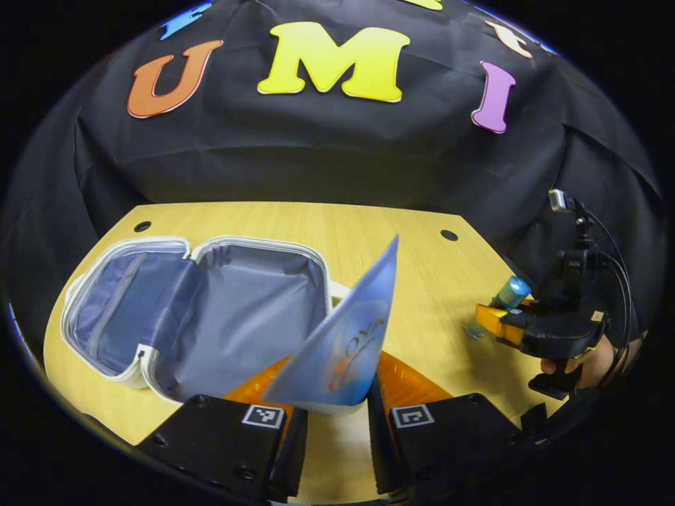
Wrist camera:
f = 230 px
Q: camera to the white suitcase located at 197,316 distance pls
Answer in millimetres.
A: Roughly 240 millimetres.
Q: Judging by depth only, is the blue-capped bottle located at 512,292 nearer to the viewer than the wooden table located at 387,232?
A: yes
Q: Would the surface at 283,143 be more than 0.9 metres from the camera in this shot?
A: no
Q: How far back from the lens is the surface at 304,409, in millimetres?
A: That's 76 millimetres.
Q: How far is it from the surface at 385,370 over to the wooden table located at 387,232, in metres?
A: ~0.450 metres
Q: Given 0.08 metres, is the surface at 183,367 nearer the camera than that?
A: no
